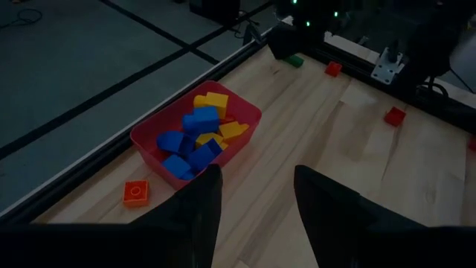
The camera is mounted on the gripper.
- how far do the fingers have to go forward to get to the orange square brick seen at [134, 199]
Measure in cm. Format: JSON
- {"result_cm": 18.6}
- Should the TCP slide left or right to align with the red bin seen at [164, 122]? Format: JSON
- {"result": "left"}
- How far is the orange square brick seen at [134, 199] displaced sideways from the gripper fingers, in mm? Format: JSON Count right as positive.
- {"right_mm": -156}
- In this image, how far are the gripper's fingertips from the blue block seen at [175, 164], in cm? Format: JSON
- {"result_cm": 27.6}
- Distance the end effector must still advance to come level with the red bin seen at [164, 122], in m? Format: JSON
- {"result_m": 0.285}
